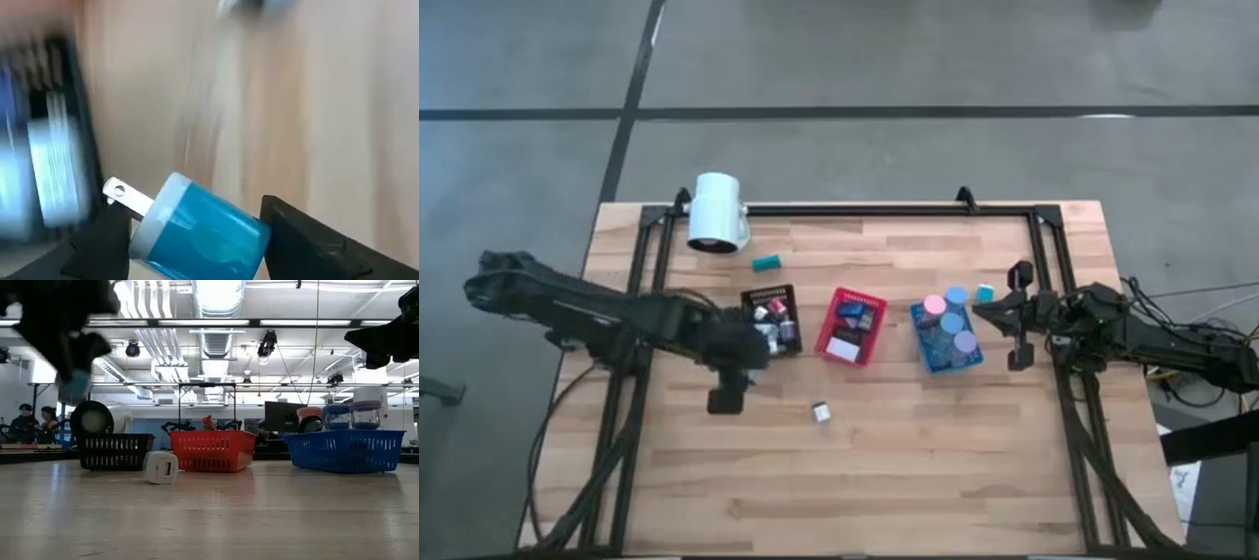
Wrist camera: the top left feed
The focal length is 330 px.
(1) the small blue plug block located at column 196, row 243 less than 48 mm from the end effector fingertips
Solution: yes
